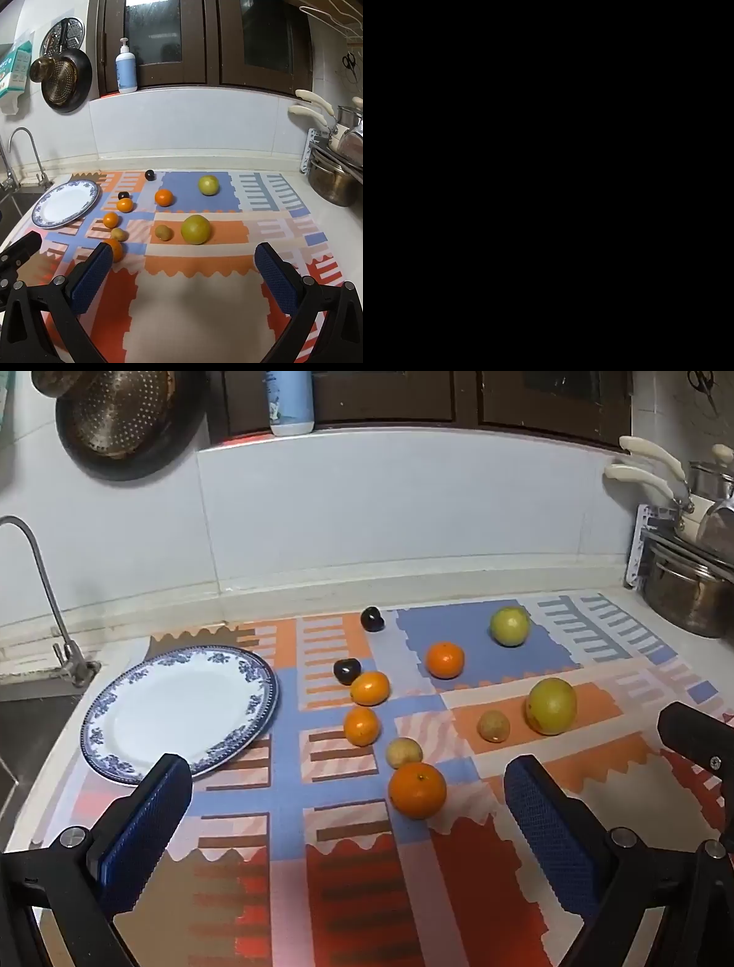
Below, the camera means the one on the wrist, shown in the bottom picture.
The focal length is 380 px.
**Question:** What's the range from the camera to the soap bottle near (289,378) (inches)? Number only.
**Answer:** 14.1

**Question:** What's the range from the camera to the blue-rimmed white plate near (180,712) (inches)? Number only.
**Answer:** 13.8

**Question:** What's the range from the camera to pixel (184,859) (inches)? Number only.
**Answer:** 8.7

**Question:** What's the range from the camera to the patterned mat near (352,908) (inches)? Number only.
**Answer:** 7.8

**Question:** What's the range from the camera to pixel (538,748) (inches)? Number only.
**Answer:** 11.8

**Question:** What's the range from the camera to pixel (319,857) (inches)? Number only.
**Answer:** 9.1

